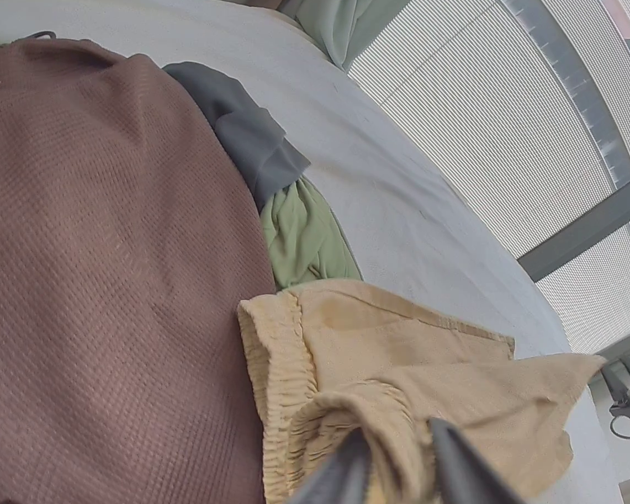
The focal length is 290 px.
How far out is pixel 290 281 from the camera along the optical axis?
0.633ft

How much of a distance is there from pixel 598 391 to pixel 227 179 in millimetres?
2287

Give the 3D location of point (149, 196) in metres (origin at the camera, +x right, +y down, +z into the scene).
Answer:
(-0.082, -0.027, 0.137)

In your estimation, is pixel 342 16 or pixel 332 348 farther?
pixel 342 16

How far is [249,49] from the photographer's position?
1.451 feet

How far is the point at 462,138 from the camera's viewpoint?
1.036 m

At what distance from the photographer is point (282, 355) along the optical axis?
0.430 feet

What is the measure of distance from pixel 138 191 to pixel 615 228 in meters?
1.628

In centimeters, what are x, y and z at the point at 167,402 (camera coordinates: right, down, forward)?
(-6.1, 5.6, 10.2)

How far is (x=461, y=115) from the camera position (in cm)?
98.1

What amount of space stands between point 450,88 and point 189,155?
3.673ft

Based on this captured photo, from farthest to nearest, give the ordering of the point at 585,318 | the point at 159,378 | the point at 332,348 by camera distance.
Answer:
the point at 585,318 > the point at 332,348 > the point at 159,378

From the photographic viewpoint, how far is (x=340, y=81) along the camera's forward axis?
2.497 ft

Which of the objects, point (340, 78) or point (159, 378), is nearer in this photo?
point (159, 378)

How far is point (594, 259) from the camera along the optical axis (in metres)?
0.987

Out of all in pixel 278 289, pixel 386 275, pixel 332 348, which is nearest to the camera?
pixel 332 348

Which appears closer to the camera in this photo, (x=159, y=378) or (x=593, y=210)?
(x=159, y=378)

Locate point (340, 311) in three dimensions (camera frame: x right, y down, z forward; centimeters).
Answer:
(1.6, 4.0, 19.2)

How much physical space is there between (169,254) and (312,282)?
88mm

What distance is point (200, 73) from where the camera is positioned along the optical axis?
204mm

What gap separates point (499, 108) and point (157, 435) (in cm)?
129.5

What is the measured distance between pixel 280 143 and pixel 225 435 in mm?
209

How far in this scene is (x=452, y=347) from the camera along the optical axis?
10.52 inches
